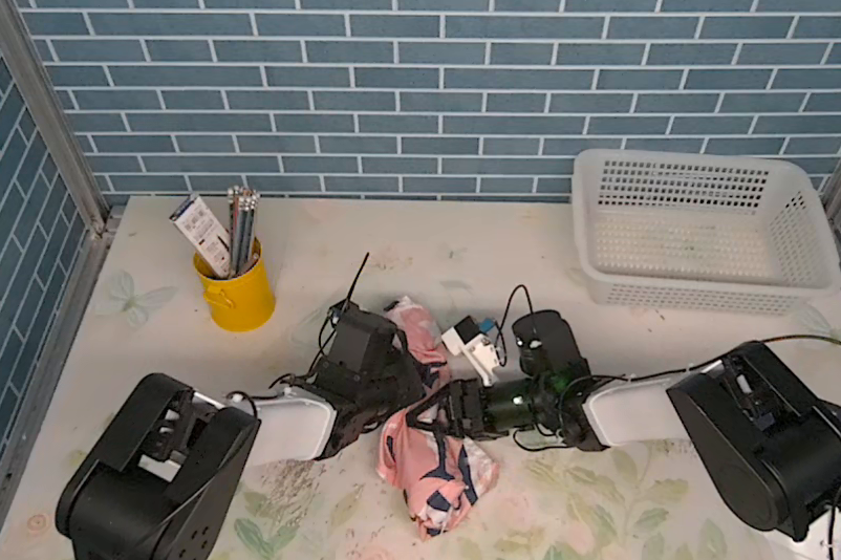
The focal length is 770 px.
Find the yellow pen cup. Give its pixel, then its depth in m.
(241, 301), 1.023 m
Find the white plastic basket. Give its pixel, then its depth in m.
(673, 232), 1.214 m
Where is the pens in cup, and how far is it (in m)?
(241, 205), 1.001 m
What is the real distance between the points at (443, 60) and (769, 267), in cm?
57.6
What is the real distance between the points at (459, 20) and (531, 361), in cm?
46.1
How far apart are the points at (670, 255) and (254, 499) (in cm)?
69.4
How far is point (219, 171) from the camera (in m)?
1.212
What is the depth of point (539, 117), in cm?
112.8
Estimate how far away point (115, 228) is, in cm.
122.0
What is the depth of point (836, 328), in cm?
110.2
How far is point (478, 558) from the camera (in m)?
0.882
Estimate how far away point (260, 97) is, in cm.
110.0
